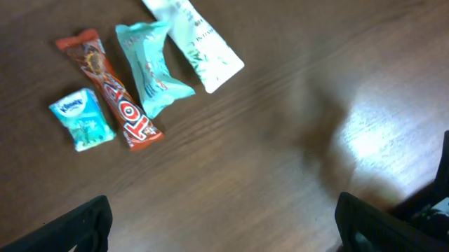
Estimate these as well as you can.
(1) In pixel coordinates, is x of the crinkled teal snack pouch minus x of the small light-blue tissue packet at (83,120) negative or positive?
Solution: positive
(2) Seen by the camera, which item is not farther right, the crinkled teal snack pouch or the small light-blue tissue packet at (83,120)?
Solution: the small light-blue tissue packet
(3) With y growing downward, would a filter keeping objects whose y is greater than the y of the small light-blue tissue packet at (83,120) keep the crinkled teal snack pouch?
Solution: no
